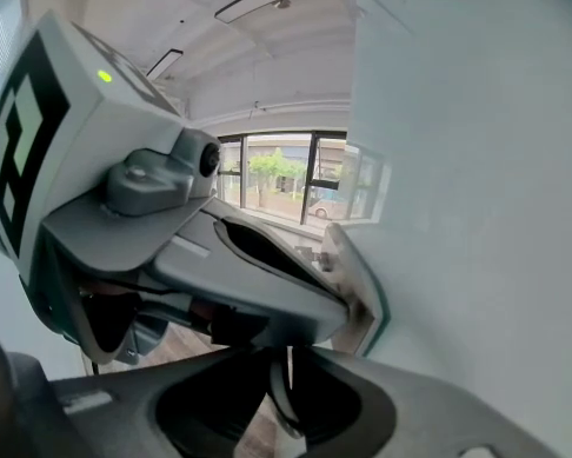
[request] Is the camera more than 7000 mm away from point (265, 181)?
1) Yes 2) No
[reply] 2
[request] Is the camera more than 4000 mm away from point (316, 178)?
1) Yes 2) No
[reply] 2
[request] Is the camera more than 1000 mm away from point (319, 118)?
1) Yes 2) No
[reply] 1
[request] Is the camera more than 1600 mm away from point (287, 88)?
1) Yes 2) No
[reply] 1
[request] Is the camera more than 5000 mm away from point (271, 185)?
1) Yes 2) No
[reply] 2
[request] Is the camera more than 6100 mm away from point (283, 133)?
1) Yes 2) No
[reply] 2
